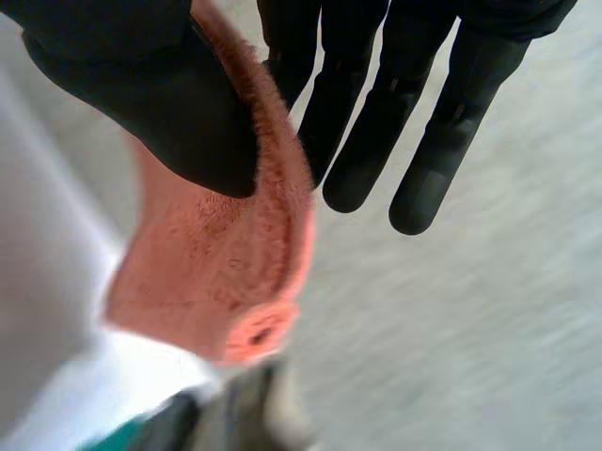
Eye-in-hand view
| camera range to the surface at (514, 200) (centimeters) | 58.3 |
| camera-to-surface at (501, 219) distance (centimeters) | 58.5 |
| true distance the surface at (21, 402) to the surface at (412, 426) (centimeters) | 55.1 |
